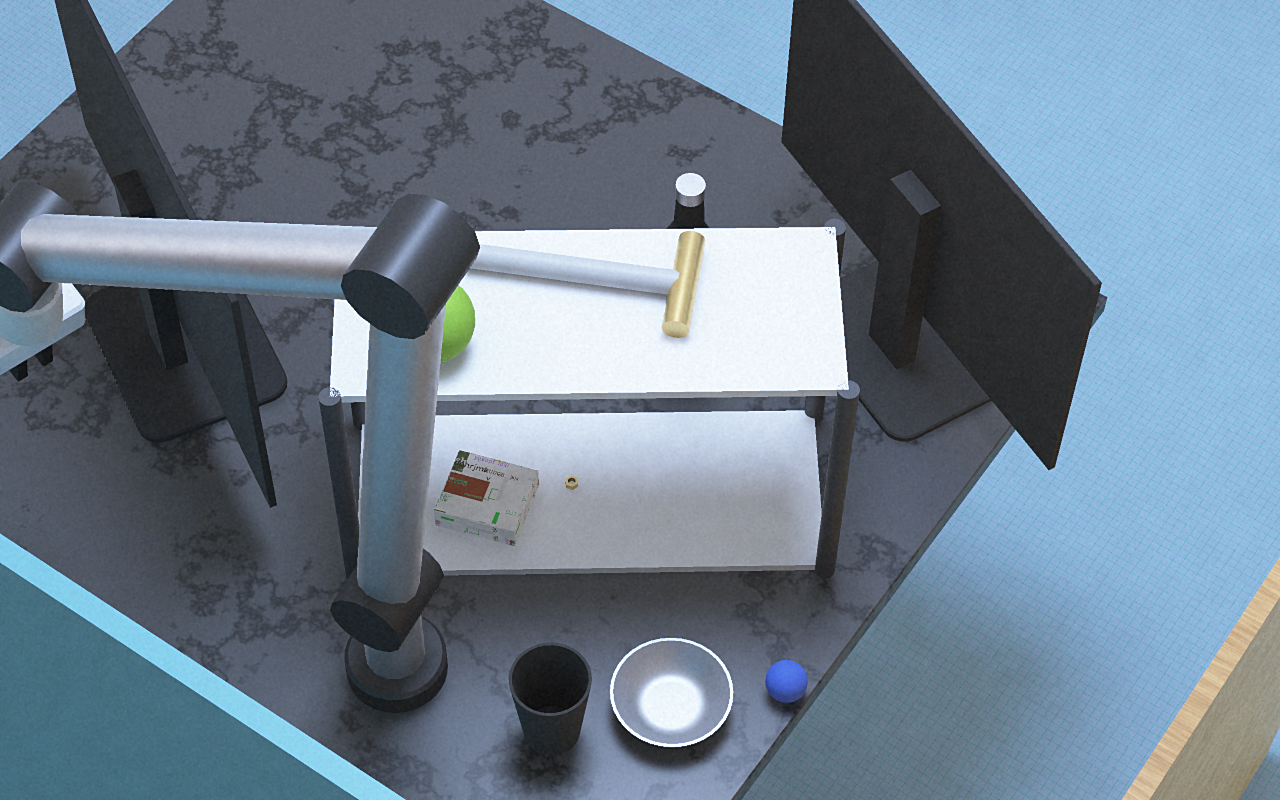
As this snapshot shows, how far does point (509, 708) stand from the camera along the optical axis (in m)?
2.681

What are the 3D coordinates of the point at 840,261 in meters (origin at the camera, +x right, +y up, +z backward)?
(0.200, 0.138, -2.653)

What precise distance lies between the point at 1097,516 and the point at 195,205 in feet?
4.471

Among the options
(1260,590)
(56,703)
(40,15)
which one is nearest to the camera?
(56,703)

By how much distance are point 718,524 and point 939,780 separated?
0.807m

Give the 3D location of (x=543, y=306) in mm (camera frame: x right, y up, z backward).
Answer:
(-93, 90, -2559)

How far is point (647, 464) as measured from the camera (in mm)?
2838

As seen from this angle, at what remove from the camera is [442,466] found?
2834 millimetres

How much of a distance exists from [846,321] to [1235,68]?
1.461m

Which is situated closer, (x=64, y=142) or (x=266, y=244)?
(x=266, y=244)

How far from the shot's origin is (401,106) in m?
3.133

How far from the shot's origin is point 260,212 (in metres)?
3.040

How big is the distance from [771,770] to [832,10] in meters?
1.141

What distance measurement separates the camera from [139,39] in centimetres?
318.8

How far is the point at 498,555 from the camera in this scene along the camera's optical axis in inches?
109.11

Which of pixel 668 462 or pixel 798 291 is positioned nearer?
pixel 798 291

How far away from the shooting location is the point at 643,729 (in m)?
2.658
